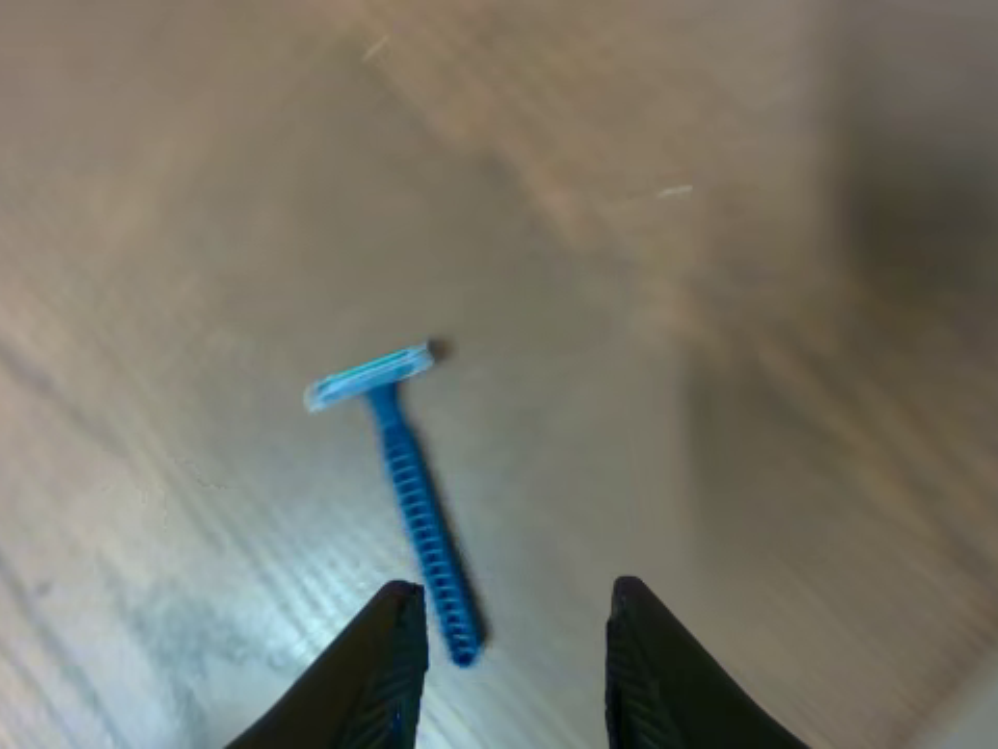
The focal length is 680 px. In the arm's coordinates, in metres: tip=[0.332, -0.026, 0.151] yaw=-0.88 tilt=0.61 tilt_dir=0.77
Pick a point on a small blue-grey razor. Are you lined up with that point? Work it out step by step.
Small blue-grey razor: at (371, 381)
Spot straight below the gripper: (518, 530)
Offset right in the picture ~ -0.057 m
Offset up in the picture ~ 0.055 m
Picture right, in the arm's axes = (cos(yaw), sin(yaw)) = (cos(-0.88), sin(-0.88)) = (0.637, -0.771)
Picture up, in the arm's axes = (-sin(yaw), cos(yaw)) = (0.771, 0.637)
Move = offset right * picture right + offset up * picture up = -0.057 * (0.637, -0.771) + 0.055 * (0.771, 0.637) = (0.006, 0.079) m
New position = tip + move = (0.332, -0.026) + (0.006, 0.079) = (0.338, 0.053) m
Length of the move = sqrt(0.006**2 + 0.079**2) = 0.079 m
Lined up (within 0.02 m)? 0.079 >= 0.02, so no
